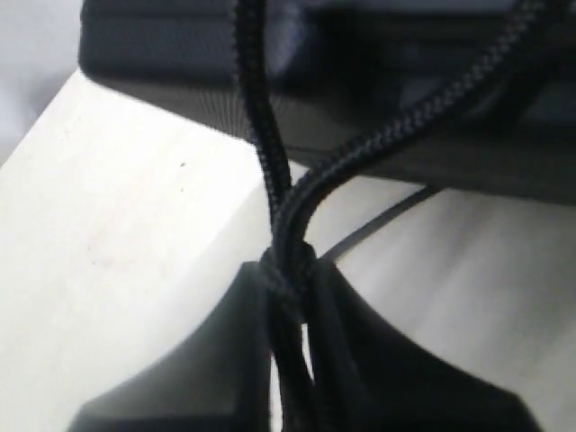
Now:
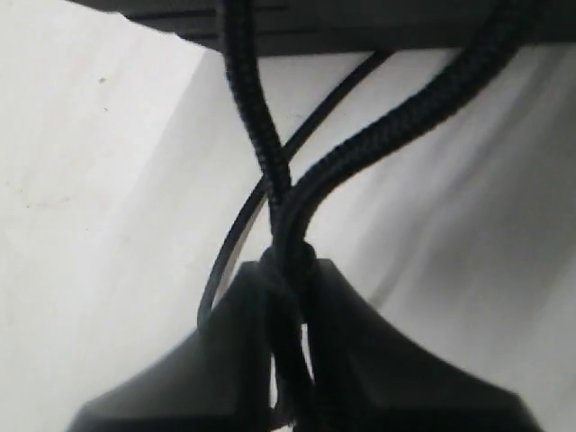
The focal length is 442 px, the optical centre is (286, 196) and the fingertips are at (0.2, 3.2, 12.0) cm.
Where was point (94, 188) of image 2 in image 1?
[159, 256]
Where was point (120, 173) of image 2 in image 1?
[185, 246]
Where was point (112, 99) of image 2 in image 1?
[187, 183]
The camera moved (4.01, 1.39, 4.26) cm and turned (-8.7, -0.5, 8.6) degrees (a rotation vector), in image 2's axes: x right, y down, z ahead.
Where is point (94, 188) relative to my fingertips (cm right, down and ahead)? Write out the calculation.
Same point in image 1: (159, 256)
Lens distortion: small
Without the rotation = (159, 256) rotated by (8.7, 0.5, -8.6) degrees = (170, 206)
Parallax in x = 170 − 94 = 76 px
Pixels from centre = 170 − 286 = -116 px
Depth = (focal length × move right − pixels from centre × move ahead) / parallax = (442 × 4.01 − (-116) × 4.26) / 76 = (1772.42 − (-494.16)) / 76 = 2266.58 / 76 = 29.8 cm
Right of the camera = (x − centre x) × depth / focal length = (94 − 286) × 29.8 / 442 = -12.9 cm
Down from the camera = (y − centre y) × depth / focal length = (188 − 196) × 29.8 / 442 = -0.5 cm
Offset = (right, down, depth) − fingertips = (-12.9, -0.5, 29.8) − (0.2, 3.2, 12.0) = (-13.1, -3.7, 17.8) cm
Is that point where the fingertips would close? no
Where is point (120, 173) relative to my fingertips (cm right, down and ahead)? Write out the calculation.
Same point in image 1: (185, 246)
Lens distortion: small
Without the rotation = (185, 246) rotated by (8.7, 0.5, -8.6) degrees = (193, 193)
Parallax in x = 193 − 120 = 73 px
Pixels from centre = 193 − 286 = -93 px
Depth = (focal length × move right − pixels from centre × move ahead) / parallax = (442 × 4.01 − (-93) × 4.26) / 73 = (1772.42 − (-396.18)) / 73 = 2168.6 / 73 = 29.7 cm
Right of the camera = (x − centre x) × depth / focal length = (120 − 286) × 29.7 / 442 = -11.2 cm
Down from the camera = (y − centre y) × depth / focal length = (173 − 196) × 29.7 / 442 = -1.5 cm
Offset = (right, down, depth) − fingertips = (-11.2, -1.5, 29.7) − (0.2, 3.2, 12.0) = (-11.4, -4.7, 17.7) cm
Is that point where the fingertips would close? no
